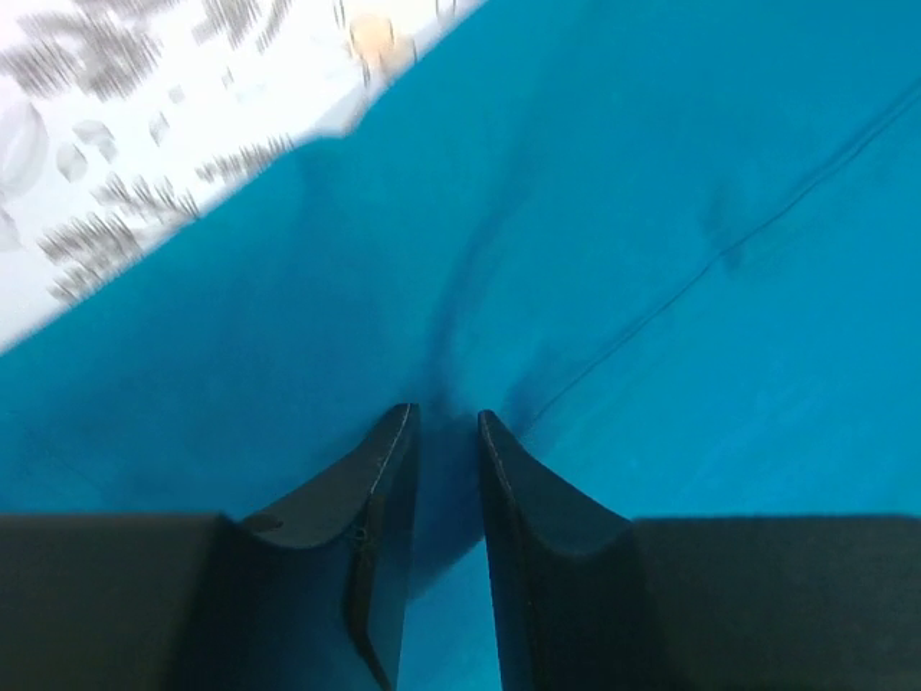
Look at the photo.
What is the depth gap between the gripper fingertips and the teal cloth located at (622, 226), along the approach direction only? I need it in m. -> 0.05 meters
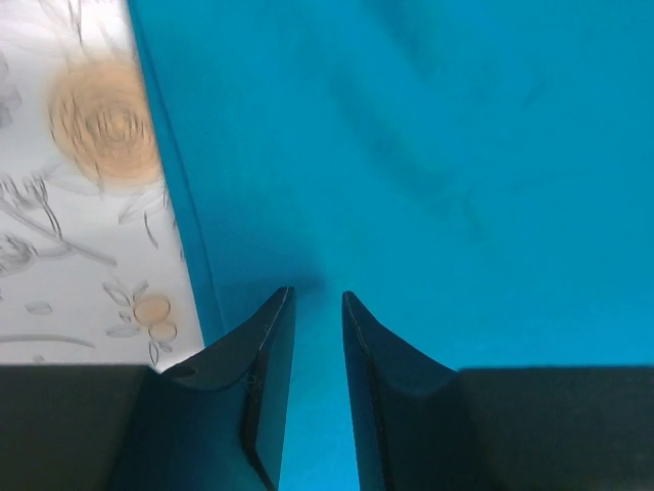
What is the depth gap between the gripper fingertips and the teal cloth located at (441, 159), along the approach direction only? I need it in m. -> 0.05 meters
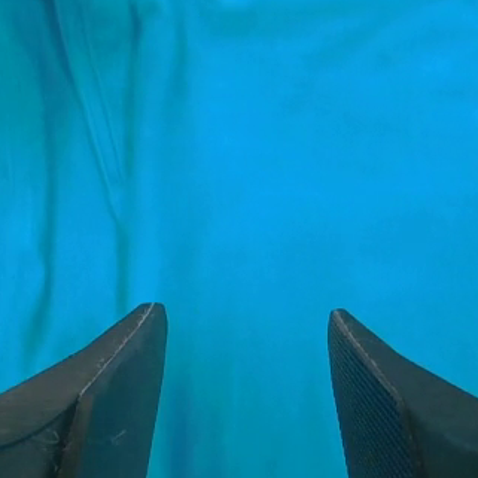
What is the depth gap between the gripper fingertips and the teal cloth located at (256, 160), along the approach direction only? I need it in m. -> 0.08 meters
